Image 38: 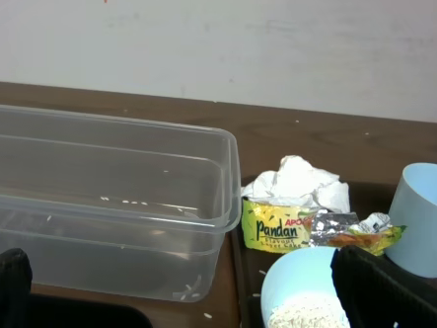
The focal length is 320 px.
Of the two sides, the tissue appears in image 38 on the right.
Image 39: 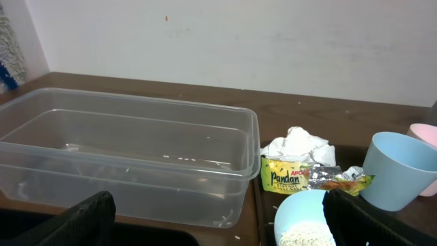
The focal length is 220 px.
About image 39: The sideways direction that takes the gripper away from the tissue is left.
